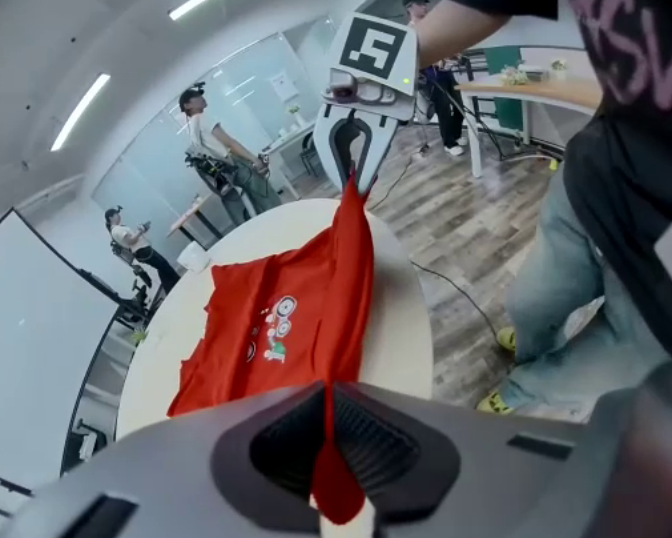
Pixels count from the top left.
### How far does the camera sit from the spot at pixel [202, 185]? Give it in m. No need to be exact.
3.0 metres

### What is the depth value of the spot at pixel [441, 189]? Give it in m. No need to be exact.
1.5 metres

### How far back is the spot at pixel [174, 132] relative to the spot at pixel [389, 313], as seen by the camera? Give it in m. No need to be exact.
2.1 metres

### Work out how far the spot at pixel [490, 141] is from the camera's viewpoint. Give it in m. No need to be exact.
1.7 metres

